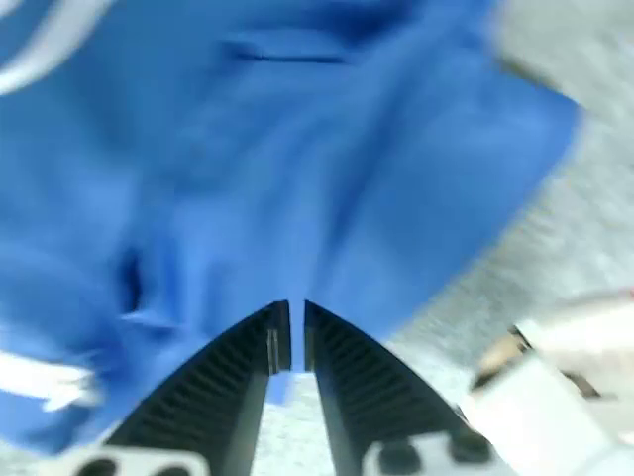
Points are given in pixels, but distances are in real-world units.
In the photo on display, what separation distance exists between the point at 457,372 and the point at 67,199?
182 mm

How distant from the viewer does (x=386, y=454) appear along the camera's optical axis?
74 millimetres

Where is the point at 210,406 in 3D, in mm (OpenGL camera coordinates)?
(-21, -34, -91)

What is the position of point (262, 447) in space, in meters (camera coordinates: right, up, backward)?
(-0.027, -0.105, -0.225)

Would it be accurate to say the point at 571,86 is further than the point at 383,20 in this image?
Yes

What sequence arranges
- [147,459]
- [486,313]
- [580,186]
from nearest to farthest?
[147,459] → [580,186] → [486,313]

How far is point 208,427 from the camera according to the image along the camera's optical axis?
3.34 inches

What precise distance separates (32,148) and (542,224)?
7.00 inches

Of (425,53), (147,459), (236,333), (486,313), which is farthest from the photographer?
(486,313)

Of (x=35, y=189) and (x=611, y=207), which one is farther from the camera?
(x=611, y=207)

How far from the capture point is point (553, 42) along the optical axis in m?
0.146

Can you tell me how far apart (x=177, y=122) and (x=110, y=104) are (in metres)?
0.019

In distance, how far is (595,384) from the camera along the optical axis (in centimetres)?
22.4

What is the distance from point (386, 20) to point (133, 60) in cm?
7.3

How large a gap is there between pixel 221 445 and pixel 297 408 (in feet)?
0.463

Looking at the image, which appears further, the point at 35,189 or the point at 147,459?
the point at 35,189

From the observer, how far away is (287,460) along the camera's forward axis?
0.773 feet

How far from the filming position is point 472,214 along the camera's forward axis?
172 millimetres

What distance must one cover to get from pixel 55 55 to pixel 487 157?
0.138m

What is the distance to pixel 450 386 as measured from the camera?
22.3 centimetres

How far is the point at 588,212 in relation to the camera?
0.578 ft

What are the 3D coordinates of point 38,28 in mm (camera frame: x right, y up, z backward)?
(-71, 54, -114)

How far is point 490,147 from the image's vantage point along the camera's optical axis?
0.522 ft
